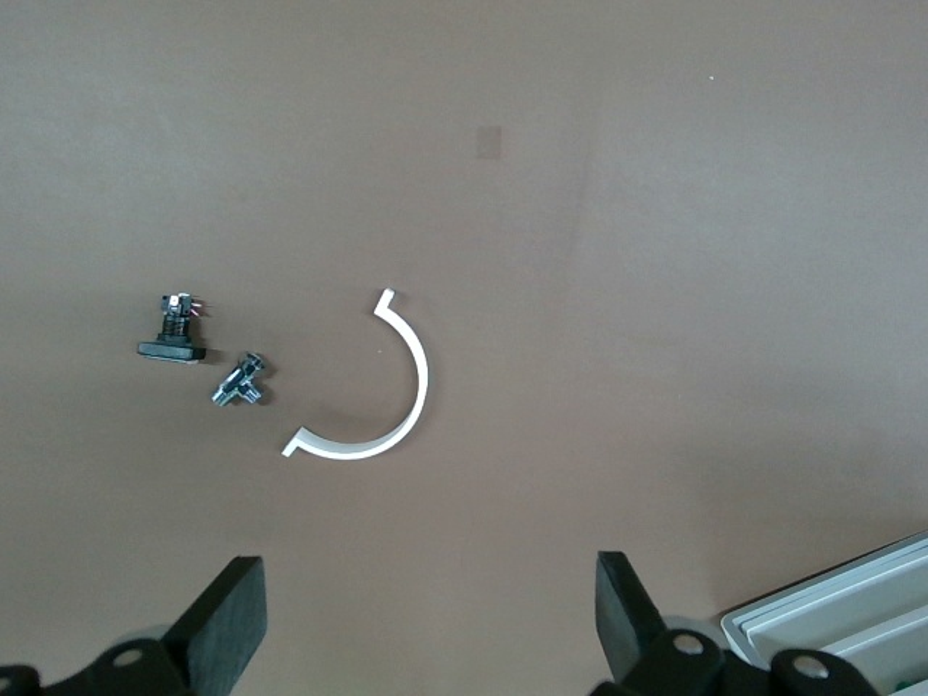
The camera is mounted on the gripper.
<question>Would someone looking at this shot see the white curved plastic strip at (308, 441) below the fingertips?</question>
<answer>no</answer>
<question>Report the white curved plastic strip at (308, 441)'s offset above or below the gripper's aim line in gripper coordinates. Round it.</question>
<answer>6 cm down</answer>
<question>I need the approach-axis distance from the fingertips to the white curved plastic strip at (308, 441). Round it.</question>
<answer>39 cm</answer>
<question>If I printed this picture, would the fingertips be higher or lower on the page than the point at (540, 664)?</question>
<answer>higher</answer>
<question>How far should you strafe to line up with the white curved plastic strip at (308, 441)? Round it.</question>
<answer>15 cm left</answer>
